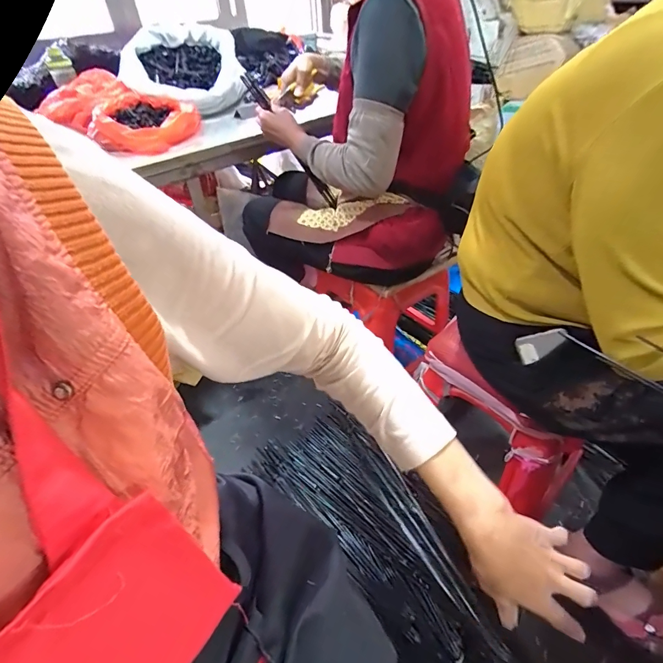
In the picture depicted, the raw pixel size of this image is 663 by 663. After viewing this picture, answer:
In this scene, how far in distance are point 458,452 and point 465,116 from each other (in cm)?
73.3

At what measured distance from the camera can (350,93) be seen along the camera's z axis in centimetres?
74.0

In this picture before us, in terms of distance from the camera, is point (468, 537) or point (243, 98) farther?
point (243, 98)

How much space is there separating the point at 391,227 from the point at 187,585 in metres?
0.756

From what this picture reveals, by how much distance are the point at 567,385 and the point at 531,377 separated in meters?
0.049

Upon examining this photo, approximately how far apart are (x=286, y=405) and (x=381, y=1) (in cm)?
104.3

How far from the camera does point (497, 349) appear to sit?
652 millimetres

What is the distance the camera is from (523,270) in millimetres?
570

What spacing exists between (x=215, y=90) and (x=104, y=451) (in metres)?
1.317

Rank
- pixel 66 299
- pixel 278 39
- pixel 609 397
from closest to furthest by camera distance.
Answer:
pixel 66 299
pixel 609 397
pixel 278 39

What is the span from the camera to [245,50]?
4.974ft

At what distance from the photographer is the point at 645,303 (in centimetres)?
41.9

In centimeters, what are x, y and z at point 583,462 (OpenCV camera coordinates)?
(68.8, 35.7, 105.4)

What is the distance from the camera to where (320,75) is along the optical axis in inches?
39.21

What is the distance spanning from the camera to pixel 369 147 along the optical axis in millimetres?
715

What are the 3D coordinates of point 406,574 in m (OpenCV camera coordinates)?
(0.157, 0.507, 0.805)

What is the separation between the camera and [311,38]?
1.780 metres

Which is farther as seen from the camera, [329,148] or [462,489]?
[329,148]

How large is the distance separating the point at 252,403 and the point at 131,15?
229.9 cm

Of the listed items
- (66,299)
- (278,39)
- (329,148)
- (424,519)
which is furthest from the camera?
(278,39)

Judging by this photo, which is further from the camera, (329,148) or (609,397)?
(329,148)

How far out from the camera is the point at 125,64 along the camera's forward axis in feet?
3.617

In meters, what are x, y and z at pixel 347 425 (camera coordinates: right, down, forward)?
(0.042, 0.254, 1.036)
